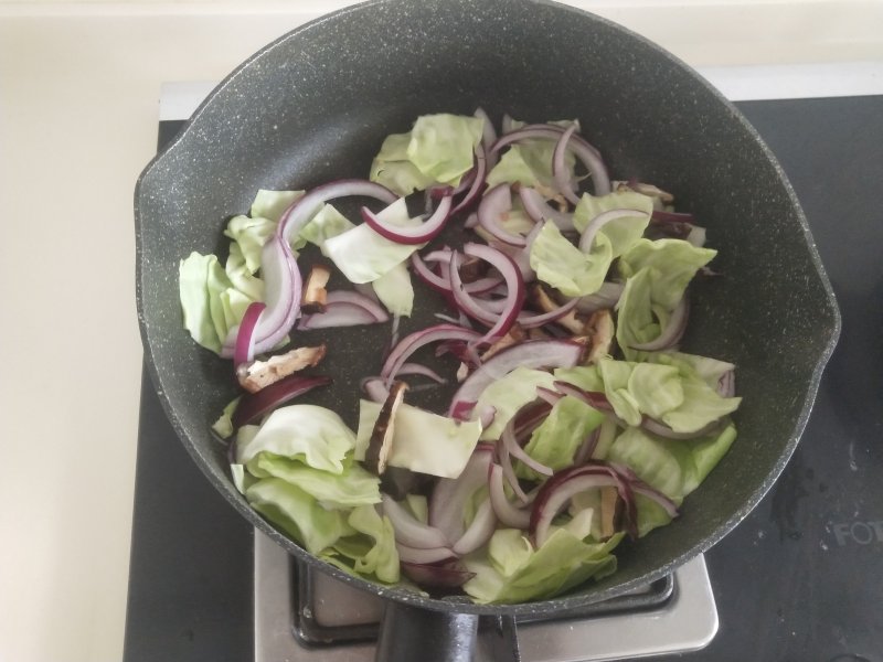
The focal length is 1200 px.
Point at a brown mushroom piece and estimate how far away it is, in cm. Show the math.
Position in the image: (384, 430)
Opposite edges: (372, 472), (399, 382)
Span in pixels = sqrt((399 - 372)^2 + (472 - 382)^2) = 94 px
Physical span ≈ 4.1 cm
Distance = focal length * physical span / span in pixels = 1200 * 4.1 / 94 = 52.3 cm
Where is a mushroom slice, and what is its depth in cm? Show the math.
Position in the image: (277, 367)
Opposite edges: (240, 381), (325, 350)
Span in pixels = sqrt((325 - 240)^2 + (381 - 350)^2) = 90 px
Physical span ≈ 4.1 cm
Distance = focal length * physical span / span in pixels = 1200 * 4.1 / 90 = 54.7 cm
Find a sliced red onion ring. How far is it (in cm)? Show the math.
Position in the image: (516, 360)
Opposite edges: (454, 395), (578, 343)
Span in pixels = sqrt((578 - 454)^2 + (395 - 343)^2) = 134 px
Physical span ≈ 6.3 cm
Distance = focal length * physical span / span in pixels = 1200 * 6.3 / 134 = 56.4 cm
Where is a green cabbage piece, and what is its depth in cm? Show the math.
Position in the image: (536, 566)
Opposite edges: (464, 585), (612, 554)
Span in pixels = sqrt((612 - 464)^2 + (585 - 554)^2) = 151 px
Physical span ≈ 6.2 cm
Distance = focal length * physical span / span in pixels = 1200 * 6.2 / 151 = 49.3 cm
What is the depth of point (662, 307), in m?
0.58
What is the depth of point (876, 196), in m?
0.62
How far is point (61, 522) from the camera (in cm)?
53.3
